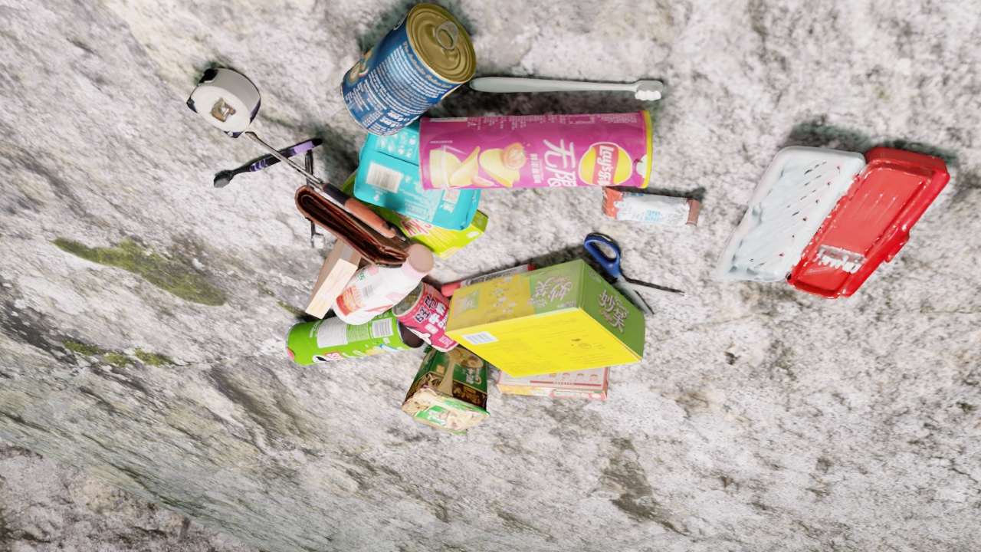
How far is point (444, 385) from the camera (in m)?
1.036
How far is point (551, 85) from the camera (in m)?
0.643
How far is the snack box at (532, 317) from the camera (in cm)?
90.7
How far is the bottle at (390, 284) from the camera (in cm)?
92.2
